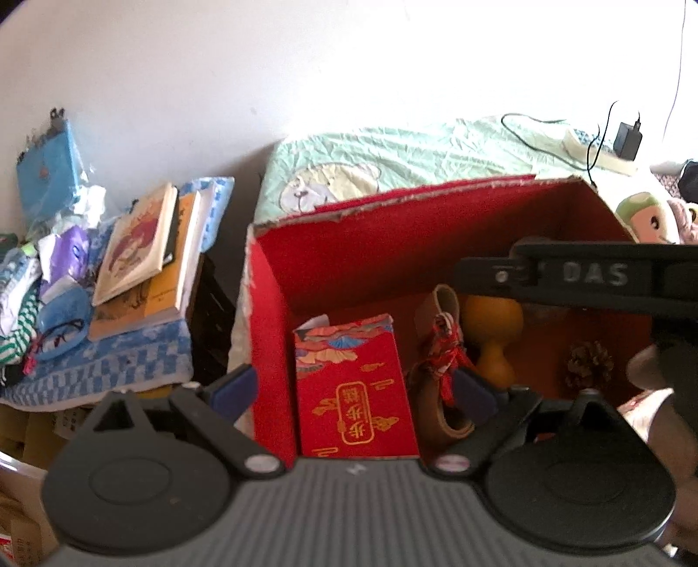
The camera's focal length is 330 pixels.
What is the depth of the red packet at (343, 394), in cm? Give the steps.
True size ≈ 7.9 cm
Edges: (298, 403), (404, 384)
Size in the image = √((404 − 298)² + (403 − 384)²) = 108 px
Depth = focal length × true size / size in the image = 330 × 7.9 / 108 = 24.1 cm
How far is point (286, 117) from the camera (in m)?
0.55
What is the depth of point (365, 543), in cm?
3.9
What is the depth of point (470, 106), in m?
0.56
